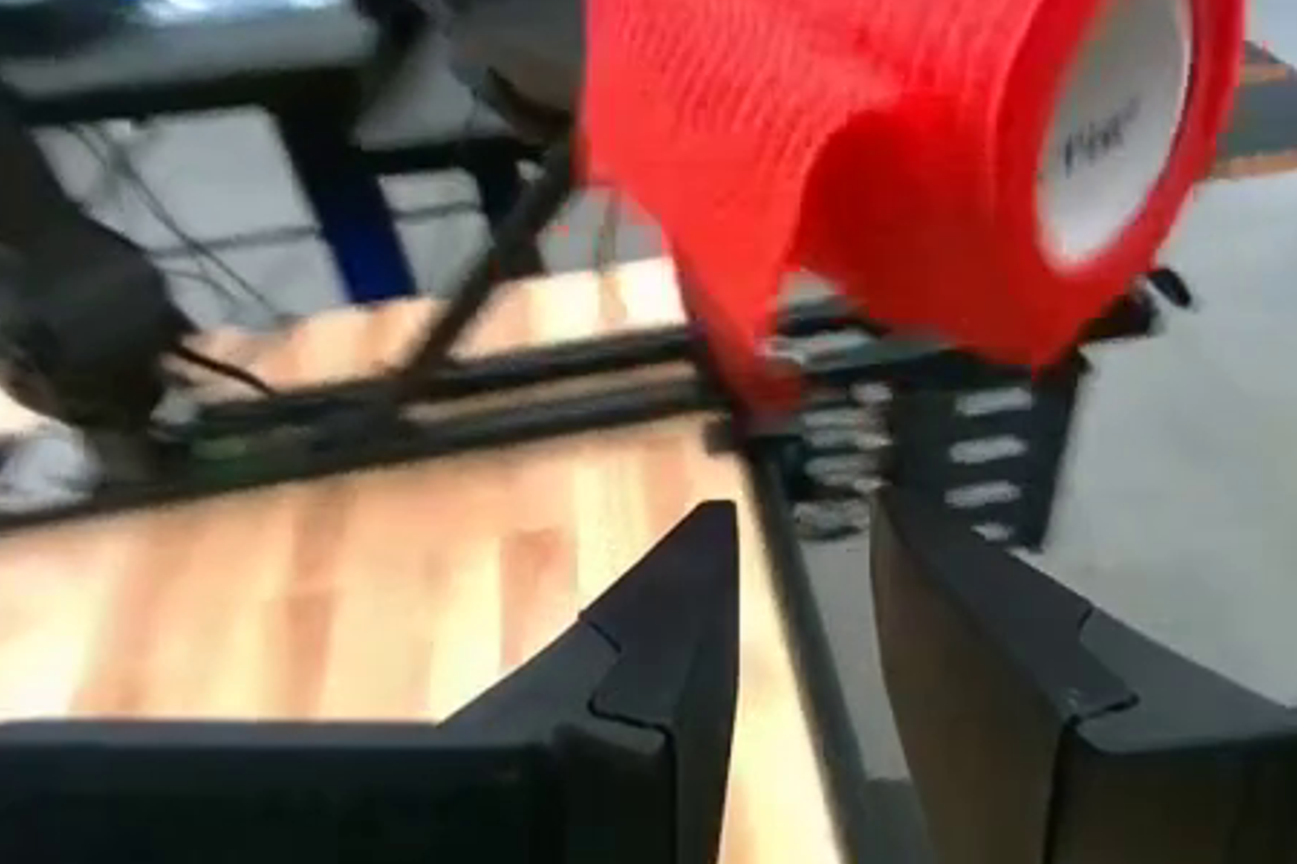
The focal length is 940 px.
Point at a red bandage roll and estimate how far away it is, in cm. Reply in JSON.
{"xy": [917, 39], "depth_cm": 8.5}
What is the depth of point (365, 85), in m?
0.839
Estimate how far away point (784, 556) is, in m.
0.506
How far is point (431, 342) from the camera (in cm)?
53.5
